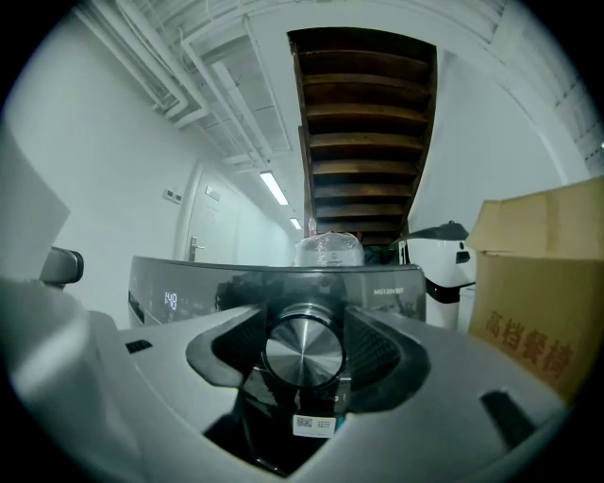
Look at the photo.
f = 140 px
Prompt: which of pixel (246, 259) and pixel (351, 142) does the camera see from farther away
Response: pixel (246, 259)

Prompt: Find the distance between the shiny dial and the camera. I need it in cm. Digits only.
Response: 8.1

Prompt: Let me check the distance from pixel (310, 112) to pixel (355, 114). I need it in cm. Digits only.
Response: 38.2

